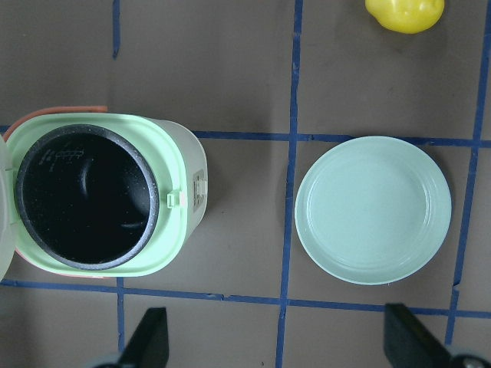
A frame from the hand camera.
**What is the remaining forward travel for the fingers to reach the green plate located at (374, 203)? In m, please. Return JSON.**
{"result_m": 0.320}

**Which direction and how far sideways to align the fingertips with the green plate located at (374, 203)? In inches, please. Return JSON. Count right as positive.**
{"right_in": 6.2}

